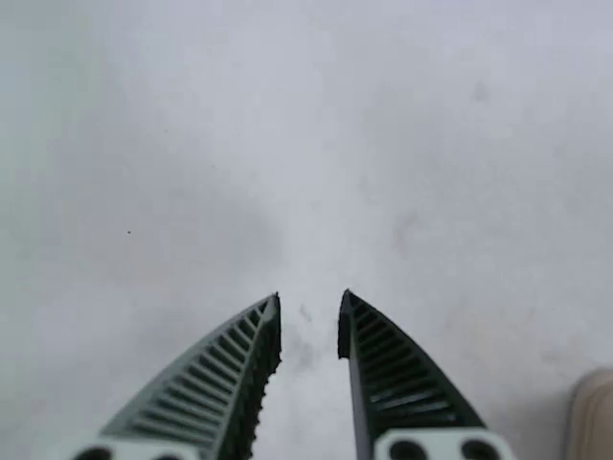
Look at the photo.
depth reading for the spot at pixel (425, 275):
17.3 cm
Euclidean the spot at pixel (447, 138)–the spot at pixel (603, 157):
6.6 cm
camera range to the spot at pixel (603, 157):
17.9 cm
